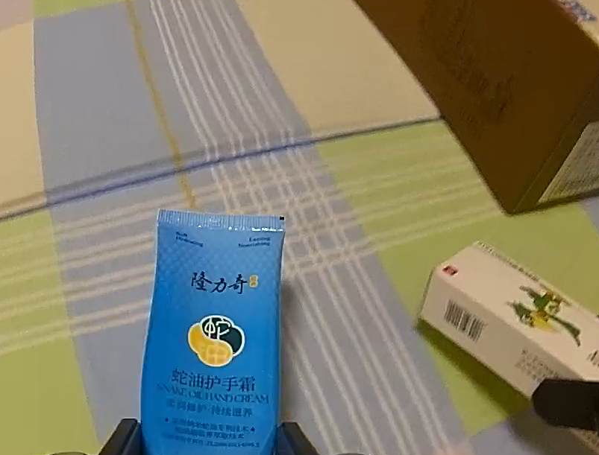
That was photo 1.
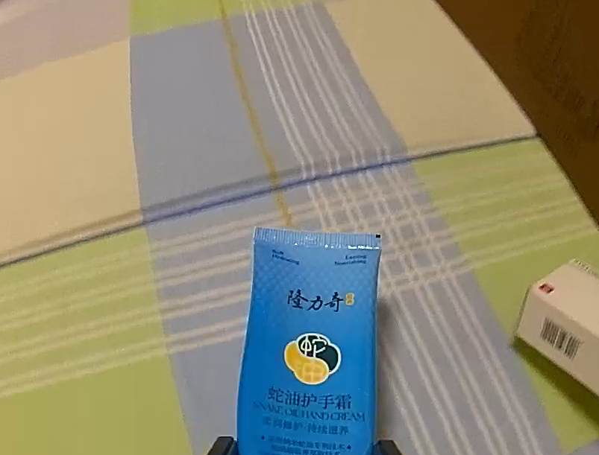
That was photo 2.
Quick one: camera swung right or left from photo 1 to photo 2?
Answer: left
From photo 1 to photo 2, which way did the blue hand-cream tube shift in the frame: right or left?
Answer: right
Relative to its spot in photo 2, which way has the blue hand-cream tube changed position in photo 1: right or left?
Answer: left
